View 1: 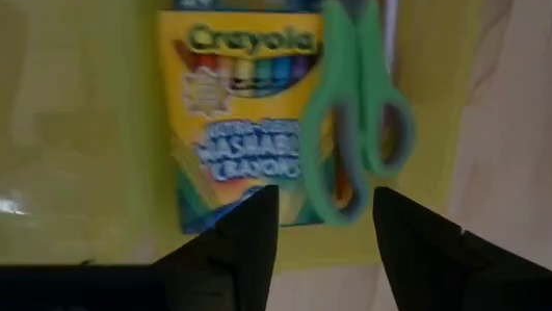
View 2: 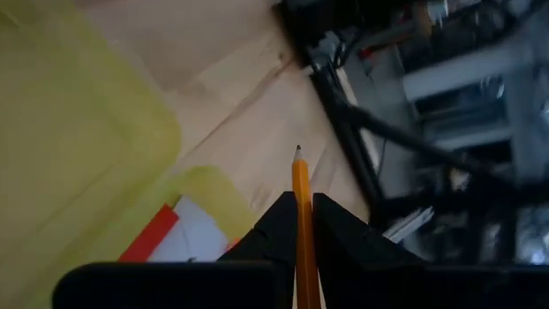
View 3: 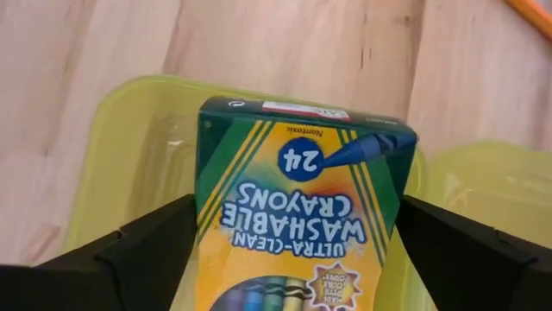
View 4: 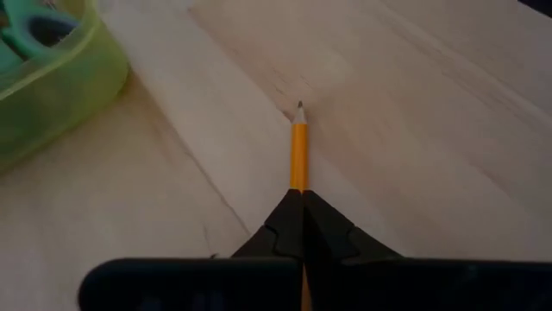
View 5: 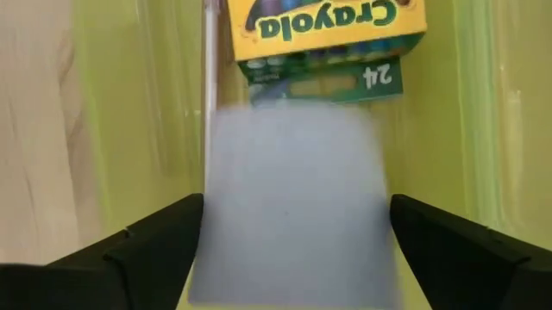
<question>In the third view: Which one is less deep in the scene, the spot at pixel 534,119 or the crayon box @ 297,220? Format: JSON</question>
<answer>{"answer": "crayon box @ 297,220"}</answer>
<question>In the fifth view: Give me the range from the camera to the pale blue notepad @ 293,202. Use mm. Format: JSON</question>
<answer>{"answer_mm": 123}</answer>
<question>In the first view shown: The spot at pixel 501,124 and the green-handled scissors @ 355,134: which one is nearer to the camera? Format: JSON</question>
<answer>{"answer": "green-handled scissors @ 355,134"}</answer>
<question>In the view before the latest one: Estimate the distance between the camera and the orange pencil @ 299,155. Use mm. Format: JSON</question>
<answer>{"answer_mm": 117}</answer>
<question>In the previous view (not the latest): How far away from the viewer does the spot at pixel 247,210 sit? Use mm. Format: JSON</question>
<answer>{"answer_mm": 121}</answer>
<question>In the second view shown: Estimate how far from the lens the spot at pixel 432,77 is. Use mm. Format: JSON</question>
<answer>{"answer_mm": 3898}</answer>
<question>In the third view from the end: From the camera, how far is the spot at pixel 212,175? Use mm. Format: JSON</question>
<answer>{"answer_mm": 97}</answer>
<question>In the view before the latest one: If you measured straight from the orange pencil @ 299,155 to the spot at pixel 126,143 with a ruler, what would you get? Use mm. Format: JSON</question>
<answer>{"answer_mm": 86}</answer>
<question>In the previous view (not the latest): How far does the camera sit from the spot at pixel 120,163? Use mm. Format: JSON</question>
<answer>{"answer_mm": 133}</answer>
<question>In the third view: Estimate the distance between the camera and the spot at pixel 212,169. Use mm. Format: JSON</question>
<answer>{"answer_mm": 97}</answer>
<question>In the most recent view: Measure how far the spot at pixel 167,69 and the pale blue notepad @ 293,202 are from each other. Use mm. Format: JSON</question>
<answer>{"answer_mm": 88}</answer>
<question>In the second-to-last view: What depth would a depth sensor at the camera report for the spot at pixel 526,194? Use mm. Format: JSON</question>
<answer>{"answer_mm": 116}</answer>
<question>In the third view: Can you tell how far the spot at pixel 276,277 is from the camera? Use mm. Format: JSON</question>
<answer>{"answer_mm": 105}</answer>
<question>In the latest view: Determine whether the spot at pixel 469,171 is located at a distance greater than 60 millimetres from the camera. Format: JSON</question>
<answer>{"answer": true}</answer>
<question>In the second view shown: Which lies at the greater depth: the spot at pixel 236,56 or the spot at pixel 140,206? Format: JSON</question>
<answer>{"answer": "spot at pixel 236,56"}</answer>
